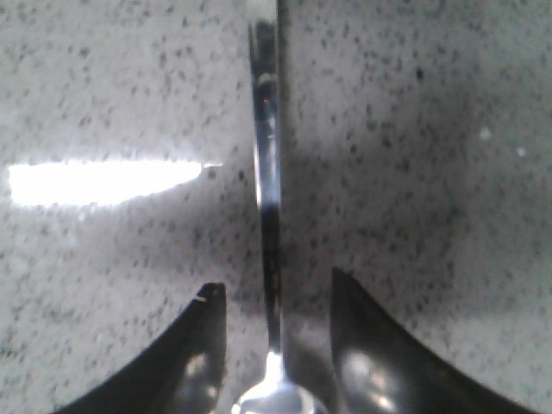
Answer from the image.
Is the point at (498, 374) nearer to the point the photo was taken from than the point at (417, 21)? Answer yes or no. no
Of the point at (219, 292) and the point at (329, 358), which lies nearer to the camera? the point at (219, 292)
need distance the point at (487, 70) to the point at (498, 374)
Round it. 10 cm
Guess how far the point at (487, 70) is from the lens. Round it. 12 cm
